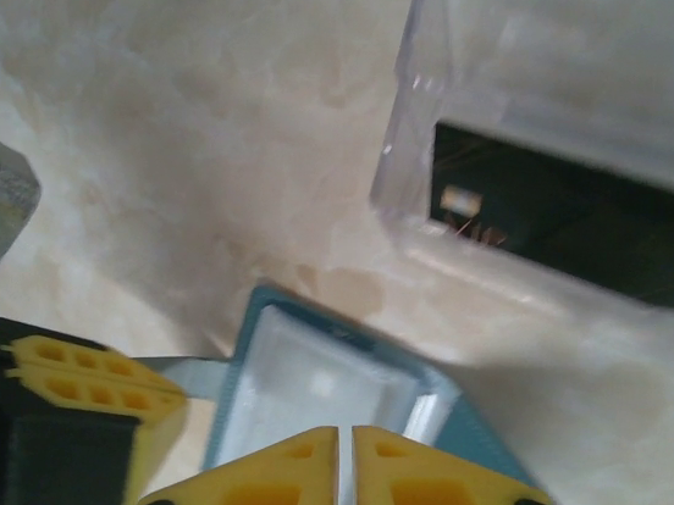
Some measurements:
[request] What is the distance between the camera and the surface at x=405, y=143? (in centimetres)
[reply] about 17.7 cm
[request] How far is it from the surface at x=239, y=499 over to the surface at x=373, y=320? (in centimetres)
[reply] about 12.1 cm
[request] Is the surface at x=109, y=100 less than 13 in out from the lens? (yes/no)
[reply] yes
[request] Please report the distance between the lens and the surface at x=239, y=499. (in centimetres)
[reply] about 7.0 cm
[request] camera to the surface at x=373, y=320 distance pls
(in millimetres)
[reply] about 187 mm
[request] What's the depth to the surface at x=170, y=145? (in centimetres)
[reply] about 22.4 cm
